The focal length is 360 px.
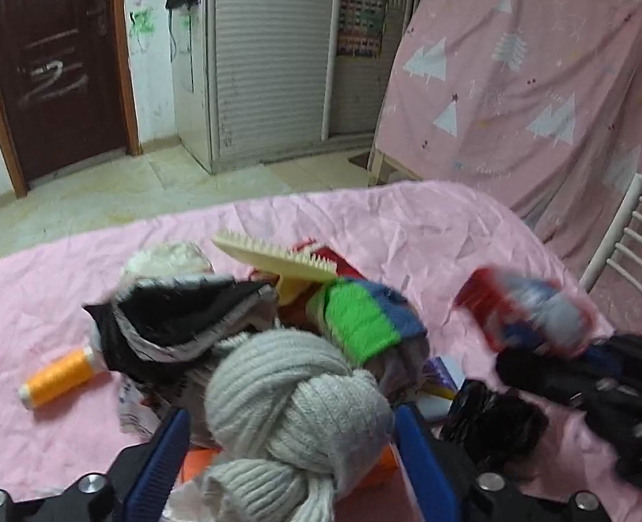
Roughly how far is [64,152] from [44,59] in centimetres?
66.2

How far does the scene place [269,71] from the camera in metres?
1.722

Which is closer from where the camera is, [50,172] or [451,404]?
[451,404]

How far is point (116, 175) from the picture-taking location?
1.892 metres

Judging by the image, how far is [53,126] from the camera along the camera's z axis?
1667mm

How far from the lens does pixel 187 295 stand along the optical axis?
0.384ft

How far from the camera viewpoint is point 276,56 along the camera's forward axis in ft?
5.540

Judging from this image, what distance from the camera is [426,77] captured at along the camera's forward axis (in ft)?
4.583

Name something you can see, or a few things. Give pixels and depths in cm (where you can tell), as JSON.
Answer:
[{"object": "knotted grey ribbed knit sock", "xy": [294, 420], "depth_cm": 9.4}, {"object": "orange thread spool", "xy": [60, 376]}, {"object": "cream plastic comb", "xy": [274, 259], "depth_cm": 16.9}]

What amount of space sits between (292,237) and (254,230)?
3.0 centimetres

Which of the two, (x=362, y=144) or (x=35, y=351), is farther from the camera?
(x=362, y=144)

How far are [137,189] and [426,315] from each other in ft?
6.309

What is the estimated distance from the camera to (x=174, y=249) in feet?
0.682

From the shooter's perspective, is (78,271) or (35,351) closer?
(35,351)

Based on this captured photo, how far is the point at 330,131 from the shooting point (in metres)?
2.240

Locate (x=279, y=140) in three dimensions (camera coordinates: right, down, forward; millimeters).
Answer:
(-233, -716, 2042)

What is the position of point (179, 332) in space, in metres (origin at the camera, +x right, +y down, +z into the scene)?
(-0.047, 0.023, 0.112)
